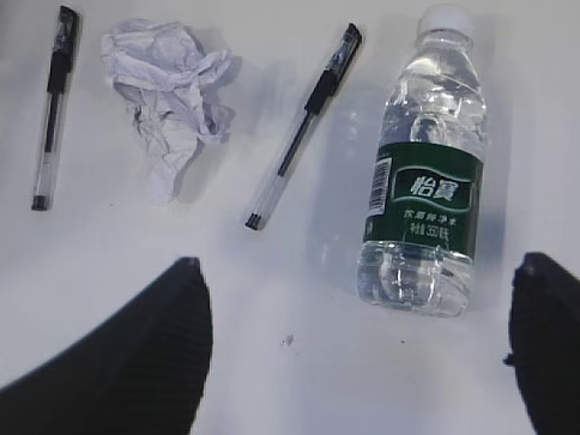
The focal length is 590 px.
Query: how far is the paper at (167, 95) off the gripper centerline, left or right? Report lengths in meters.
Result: Left by 0.108 meters.
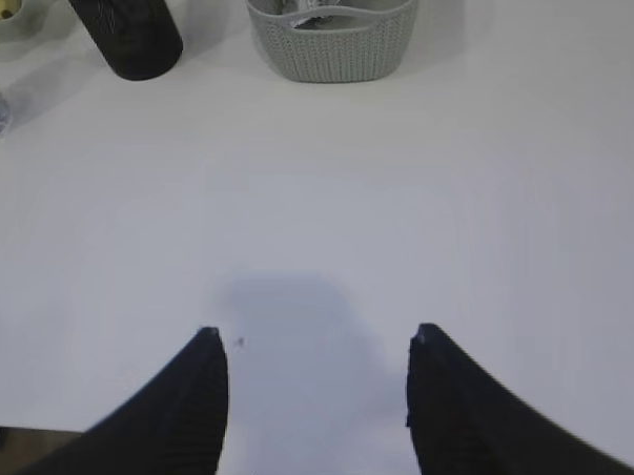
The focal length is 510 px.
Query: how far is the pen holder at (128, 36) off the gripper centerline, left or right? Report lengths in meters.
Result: Left by 0.163 meters.
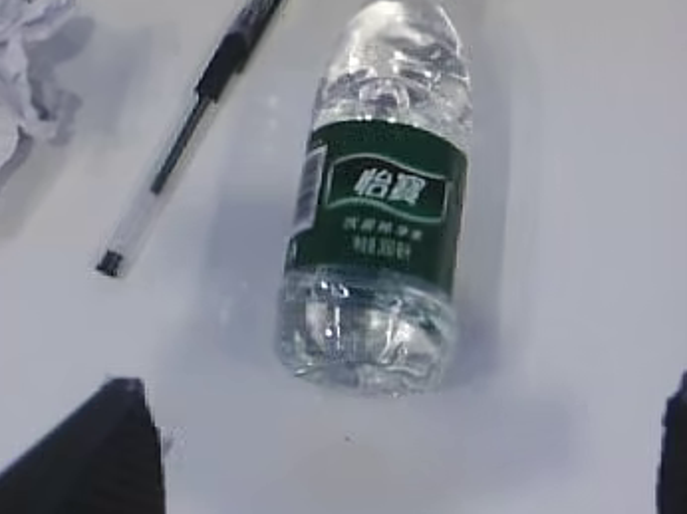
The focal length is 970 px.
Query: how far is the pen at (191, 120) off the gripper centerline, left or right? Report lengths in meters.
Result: Left by 0.082 meters.
